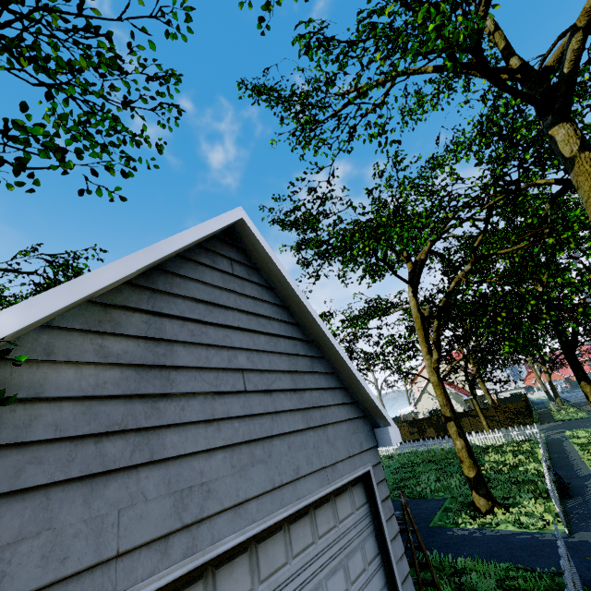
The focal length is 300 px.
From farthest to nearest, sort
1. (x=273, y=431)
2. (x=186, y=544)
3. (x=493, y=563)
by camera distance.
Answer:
(x=493, y=563) → (x=273, y=431) → (x=186, y=544)

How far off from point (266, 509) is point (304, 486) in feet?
2.18

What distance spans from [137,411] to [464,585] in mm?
8108

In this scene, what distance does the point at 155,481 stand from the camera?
2.26m

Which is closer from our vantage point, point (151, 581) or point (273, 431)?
point (151, 581)

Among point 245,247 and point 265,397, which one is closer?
point 265,397

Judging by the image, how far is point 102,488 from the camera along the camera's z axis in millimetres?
1996

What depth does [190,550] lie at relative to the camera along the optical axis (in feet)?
7.39

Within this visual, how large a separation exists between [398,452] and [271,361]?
26527mm

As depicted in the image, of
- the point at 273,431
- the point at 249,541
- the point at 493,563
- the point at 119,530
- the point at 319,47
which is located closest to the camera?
the point at 119,530

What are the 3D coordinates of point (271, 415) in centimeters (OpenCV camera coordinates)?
(-28, 142, 351)

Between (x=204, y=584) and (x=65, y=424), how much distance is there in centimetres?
171

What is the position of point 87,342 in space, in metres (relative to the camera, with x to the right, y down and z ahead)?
(-1.59, 0.36, 2.26)

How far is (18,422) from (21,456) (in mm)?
198

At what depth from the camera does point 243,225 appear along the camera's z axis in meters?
4.12

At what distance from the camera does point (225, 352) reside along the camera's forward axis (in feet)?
10.9

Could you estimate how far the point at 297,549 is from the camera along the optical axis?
320 centimetres

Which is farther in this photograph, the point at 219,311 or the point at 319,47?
the point at 319,47

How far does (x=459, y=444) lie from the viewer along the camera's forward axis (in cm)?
1076

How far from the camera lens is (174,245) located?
2906mm

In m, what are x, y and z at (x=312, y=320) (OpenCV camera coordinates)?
(0.27, 0.40, 4.62)

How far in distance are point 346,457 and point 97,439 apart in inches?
133

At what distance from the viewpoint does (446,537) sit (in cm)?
873
